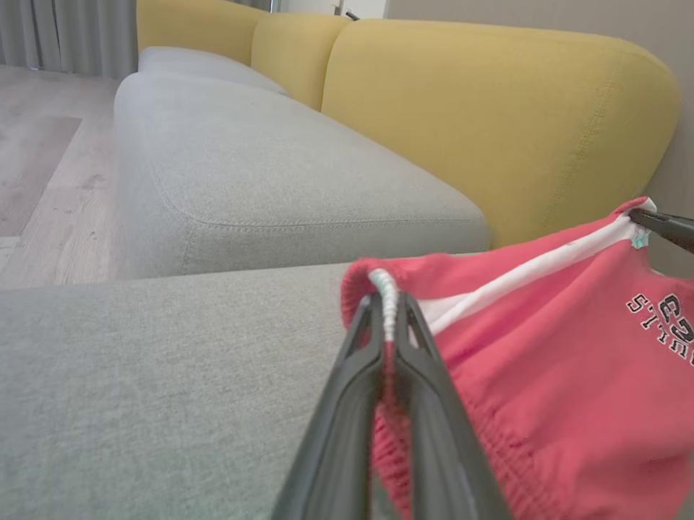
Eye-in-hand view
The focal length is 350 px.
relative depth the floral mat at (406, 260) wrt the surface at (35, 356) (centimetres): not in view
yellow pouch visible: no
the yellow backrest at (503, 123) camera range (centimetres): 67.8
